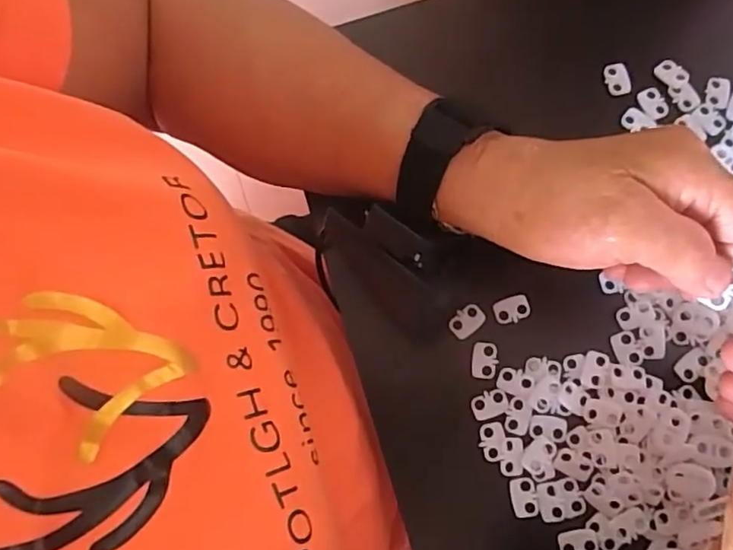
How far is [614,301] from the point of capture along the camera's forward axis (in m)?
0.30

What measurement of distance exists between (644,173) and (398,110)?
106mm

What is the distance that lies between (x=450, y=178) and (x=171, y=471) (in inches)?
5.81

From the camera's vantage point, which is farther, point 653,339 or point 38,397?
point 653,339

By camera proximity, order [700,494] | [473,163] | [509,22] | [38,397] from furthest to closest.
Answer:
[509,22]
[700,494]
[473,163]
[38,397]

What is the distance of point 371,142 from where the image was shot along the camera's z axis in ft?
0.85

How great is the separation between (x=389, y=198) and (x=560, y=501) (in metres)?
0.17

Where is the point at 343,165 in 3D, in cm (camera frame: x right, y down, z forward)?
(-0.9, -5.0, 27.4)

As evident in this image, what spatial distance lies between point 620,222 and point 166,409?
164 millimetres

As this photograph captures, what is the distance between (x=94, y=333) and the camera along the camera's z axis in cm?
19.8

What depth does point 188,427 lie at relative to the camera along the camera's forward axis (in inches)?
7.91

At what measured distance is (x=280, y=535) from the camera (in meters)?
0.21

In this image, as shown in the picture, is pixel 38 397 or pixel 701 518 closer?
pixel 38 397

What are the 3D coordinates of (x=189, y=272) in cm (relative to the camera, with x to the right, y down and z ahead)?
(-6.4, -0.1, 22.8)

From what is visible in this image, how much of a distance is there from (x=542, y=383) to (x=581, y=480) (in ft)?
0.17

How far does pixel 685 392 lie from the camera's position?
28.3 centimetres

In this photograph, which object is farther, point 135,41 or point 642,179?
point 135,41

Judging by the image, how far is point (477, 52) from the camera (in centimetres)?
38.3

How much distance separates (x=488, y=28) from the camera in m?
0.37

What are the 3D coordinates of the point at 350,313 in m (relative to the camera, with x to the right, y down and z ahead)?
(-0.008, 0.024, 0.366)

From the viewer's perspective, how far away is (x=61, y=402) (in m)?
0.19

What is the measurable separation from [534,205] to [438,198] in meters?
0.04

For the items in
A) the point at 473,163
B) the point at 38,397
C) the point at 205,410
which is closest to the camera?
the point at 38,397
